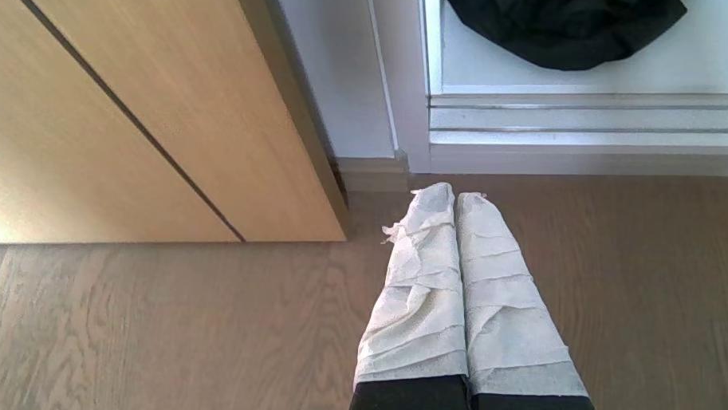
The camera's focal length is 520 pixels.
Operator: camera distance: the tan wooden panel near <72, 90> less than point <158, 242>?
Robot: Yes.
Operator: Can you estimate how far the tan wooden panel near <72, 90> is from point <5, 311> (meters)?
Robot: 0.52
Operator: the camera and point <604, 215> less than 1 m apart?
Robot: Yes.
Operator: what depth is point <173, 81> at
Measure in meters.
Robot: 0.46
